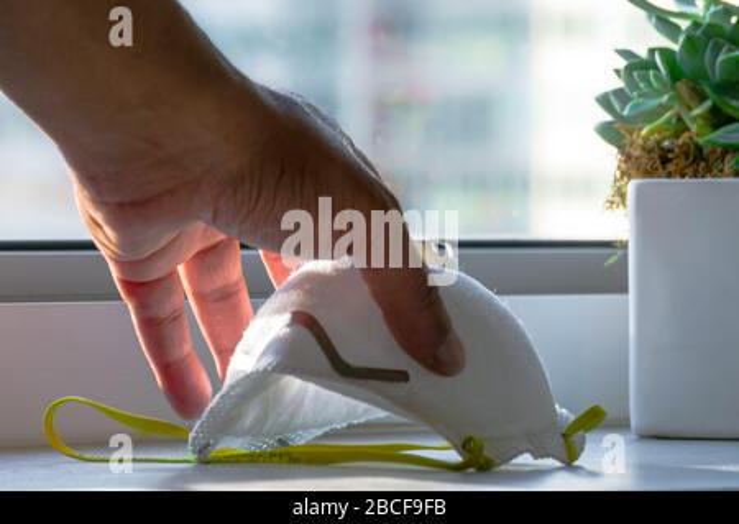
I'm wondering how far the yellow elastic strap seen at (270, 455) is from the n95 face mask seen at (370, 380). Reply in plain English.
Going straight from the n95 face mask seen at (370, 380) to the yellow elastic strap seen at (270, 455) covers 62 millimeters.
I'd like the distance from the camera to the green succulent leaf seen at (693, 56). Reply in plain English.
The green succulent leaf seen at (693, 56) sits 929 millimeters from the camera.
How far are the metal nose bridge seen at (337, 357) and the green succulent leaf seen at (693, 56) from each other? Reply in plain English.
The estimated distance from the green succulent leaf seen at (693, 56) to the metal nose bridge seen at (337, 357) is 236 millimeters.
I wonder if point (27, 372) is further away from the camera than the metal nose bridge. Return a boolean.
True
How far away does the yellow elastic strap seen at (270, 455) sit from the point where this was shot? Reply in plain English.
The image puts the yellow elastic strap seen at (270, 455) at a depth of 825 millimeters.
Between point (140, 173) and point (286, 301), what's the distance? Reply in plain English.
The real-world distance between point (140, 173) and point (286, 301) is approximately 68 millimeters.
Please tell me the depth of the n95 face mask seen at (370, 380) as seen from the camera. Reply in plain English.
The range from the camera to the n95 face mask seen at (370, 380) is 784 millimeters.
